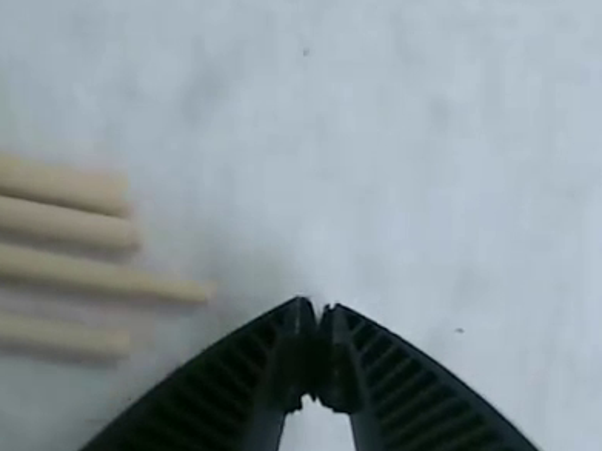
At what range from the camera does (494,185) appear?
0.140 meters

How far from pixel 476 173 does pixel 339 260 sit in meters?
0.033

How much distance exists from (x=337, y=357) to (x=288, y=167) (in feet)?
0.132

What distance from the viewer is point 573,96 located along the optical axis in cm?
14.2

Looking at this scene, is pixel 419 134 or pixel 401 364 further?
pixel 419 134

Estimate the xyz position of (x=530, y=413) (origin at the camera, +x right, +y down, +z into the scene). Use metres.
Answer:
(0.046, 0.038, 0.140)

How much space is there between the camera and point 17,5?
131 millimetres

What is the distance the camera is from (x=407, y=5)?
0.455 feet

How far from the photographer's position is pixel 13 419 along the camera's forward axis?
0.423 ft

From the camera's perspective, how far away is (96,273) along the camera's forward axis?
0.130 m

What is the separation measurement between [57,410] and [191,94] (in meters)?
0.062

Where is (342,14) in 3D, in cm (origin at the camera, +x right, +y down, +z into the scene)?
(0.8, -4.2, 13.7)

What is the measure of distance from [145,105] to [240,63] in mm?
20

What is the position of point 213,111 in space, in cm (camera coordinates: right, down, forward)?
(-1.7, -2.2, 13.4)

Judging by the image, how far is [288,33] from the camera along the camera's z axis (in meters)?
0.136

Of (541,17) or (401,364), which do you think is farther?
(541,17)

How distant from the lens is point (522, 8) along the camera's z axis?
0.142 m

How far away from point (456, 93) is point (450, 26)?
1.3 centimetres

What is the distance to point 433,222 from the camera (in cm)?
13.8

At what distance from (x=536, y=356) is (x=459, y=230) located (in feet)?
0.099
